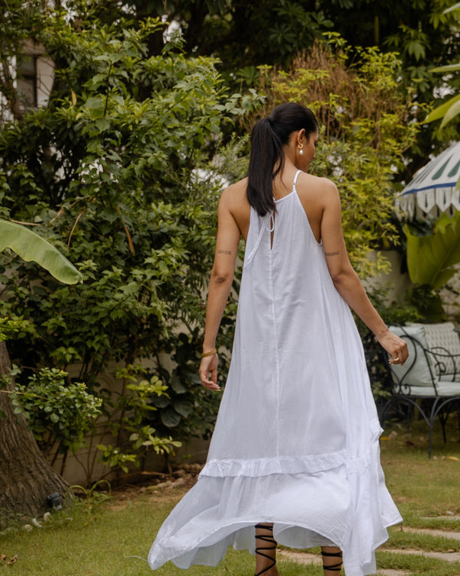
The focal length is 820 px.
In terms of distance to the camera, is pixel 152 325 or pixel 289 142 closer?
pixel 289 142

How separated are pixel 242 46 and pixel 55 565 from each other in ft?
20.7

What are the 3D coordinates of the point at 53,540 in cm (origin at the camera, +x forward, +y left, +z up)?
(481, 104, -147)

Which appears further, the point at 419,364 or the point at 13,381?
the point at 419,364

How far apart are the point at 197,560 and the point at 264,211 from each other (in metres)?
1.50

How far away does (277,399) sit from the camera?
3.34m

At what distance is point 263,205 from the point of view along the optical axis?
11.1ft

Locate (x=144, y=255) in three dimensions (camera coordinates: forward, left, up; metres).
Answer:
(5.83, 0.61, 0.23)

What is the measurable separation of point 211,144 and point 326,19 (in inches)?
122

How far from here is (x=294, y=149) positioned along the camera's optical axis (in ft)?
11.4

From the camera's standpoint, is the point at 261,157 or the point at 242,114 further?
the point at 242,114

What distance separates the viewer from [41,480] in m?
5.29

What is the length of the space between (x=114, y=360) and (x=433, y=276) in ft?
14.4

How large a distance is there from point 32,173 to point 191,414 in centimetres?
221

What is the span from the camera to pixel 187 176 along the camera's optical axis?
6.30 m

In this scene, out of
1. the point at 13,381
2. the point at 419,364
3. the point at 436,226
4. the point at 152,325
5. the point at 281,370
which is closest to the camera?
the point at 281,370

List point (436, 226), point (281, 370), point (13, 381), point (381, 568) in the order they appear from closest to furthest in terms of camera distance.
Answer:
point (281, 370)
point (381, 568)
point (13, 381)
point (436, 226)

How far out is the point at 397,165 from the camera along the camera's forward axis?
8.16m

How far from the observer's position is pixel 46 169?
6.19 meters

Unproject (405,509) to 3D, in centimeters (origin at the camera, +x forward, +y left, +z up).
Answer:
(530, -114, -143)

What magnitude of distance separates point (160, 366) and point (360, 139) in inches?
113

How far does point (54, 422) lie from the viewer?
506 cm

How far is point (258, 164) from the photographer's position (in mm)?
3436
